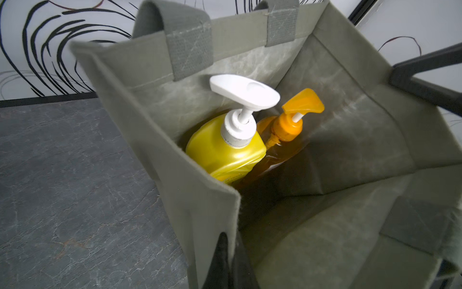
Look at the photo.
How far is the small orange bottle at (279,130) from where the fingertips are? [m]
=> Roughly 0.138 meters.
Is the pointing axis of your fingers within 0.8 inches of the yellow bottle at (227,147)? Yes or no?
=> yes
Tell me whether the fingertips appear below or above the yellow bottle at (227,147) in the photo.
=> The fingertips appear below the yellow bottle at (227,147) in the photo.
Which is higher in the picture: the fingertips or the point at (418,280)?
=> In the picture, the fingertips appear higher than the point at (418,280).
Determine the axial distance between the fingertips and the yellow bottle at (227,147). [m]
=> That'd be 0.089 meters.
